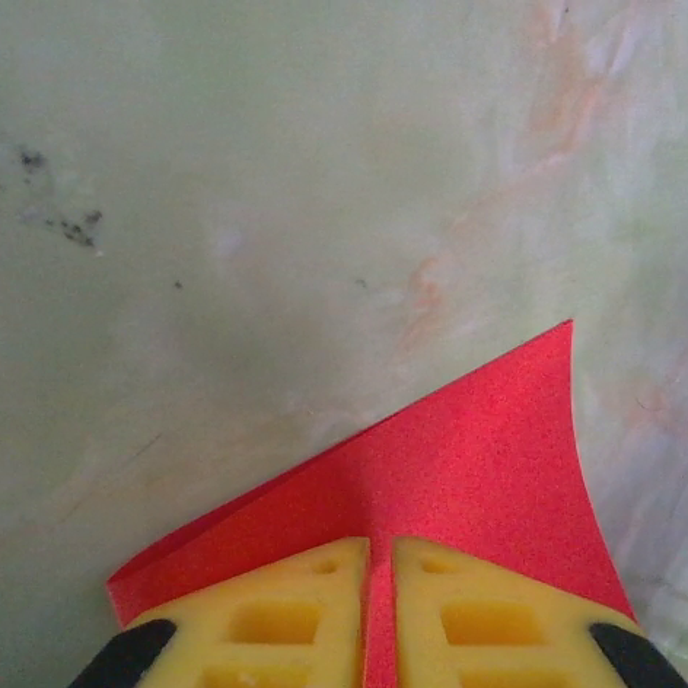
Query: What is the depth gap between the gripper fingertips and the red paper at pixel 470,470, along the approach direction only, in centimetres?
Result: 1.6
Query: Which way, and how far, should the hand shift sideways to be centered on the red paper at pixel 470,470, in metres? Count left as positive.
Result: -0.017
